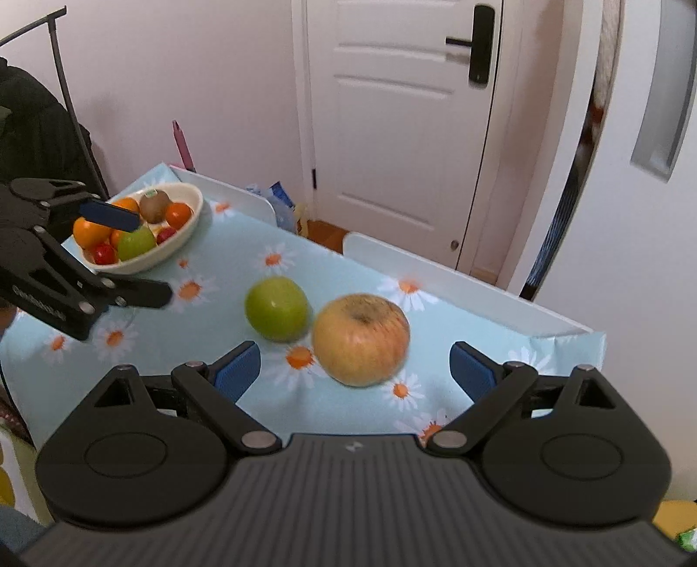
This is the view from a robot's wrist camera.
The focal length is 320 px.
1. Am I right that point 504,152 is closer to the camera than point 383,229, or not?
Yes
2. What's the camera's distance to point 427,184, in cm?
123.2
3. Give the depth of point 439,100 relative to the camera. Use cm.
99.5
4. How far is point 367,158 beyond point 397,107 as seen from the camera, in cm?
21.8
5. Range to point 450,173, in cm?
114.7
